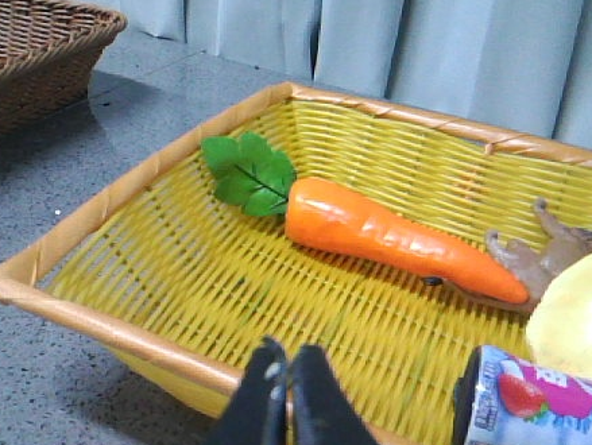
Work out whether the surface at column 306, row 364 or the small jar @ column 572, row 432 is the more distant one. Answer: The small jar @ column 572, row 432
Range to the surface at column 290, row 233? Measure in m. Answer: About 0.386 m
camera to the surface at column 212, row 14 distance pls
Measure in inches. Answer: About 28.2 in
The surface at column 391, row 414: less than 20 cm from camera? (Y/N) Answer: N
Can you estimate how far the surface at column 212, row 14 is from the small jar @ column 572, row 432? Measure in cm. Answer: About 59.5 cm
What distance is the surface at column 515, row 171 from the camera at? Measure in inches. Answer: About 16.4 in
